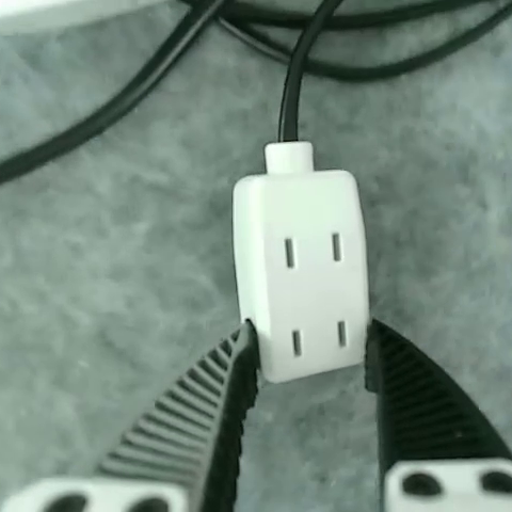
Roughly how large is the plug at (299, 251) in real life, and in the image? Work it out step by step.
True size: about 5.5 cm
Opposite edges: (291, 142), (309, 375)
Apparent size = sqrt((309 - 291)^2 + (375 - 142)^2) = 234 px
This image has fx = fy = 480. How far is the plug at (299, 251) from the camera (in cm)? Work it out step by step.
Depth = focal length * true size / apparent size = 480 * 5.5 / 234 = 11.3 cm
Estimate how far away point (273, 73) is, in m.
0.124
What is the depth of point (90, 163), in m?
0.118
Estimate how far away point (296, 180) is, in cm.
11.0
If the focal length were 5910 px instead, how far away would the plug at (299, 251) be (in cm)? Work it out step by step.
Depth = focal length * true size / apparent size = 5910 * 5.5 / 234 = 138.9 cm
